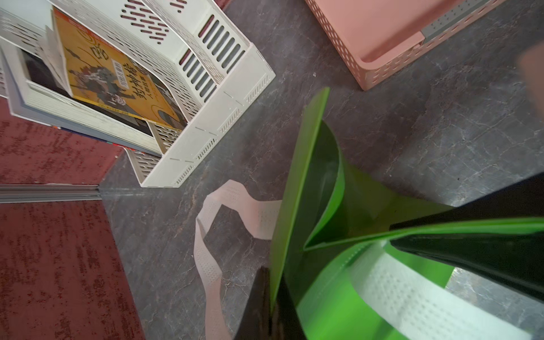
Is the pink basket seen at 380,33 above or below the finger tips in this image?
above

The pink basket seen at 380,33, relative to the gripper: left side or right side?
right

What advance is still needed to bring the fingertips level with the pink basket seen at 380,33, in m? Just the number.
0.292

